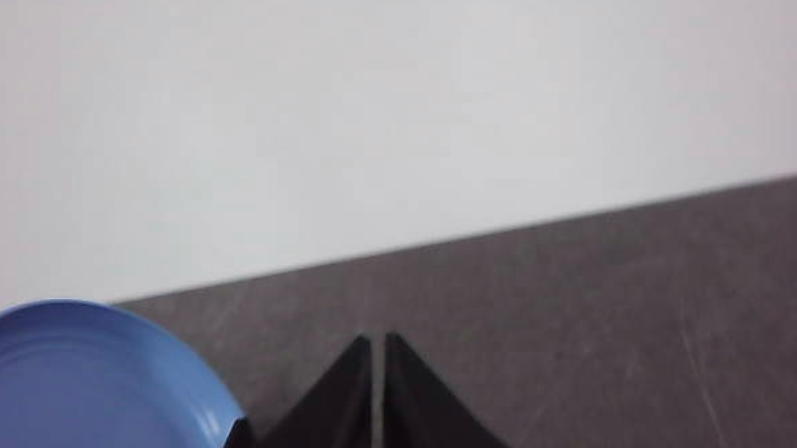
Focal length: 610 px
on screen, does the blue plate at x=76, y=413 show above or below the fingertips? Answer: Below
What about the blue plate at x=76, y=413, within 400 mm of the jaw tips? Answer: Yes
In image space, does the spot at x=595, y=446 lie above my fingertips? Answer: No
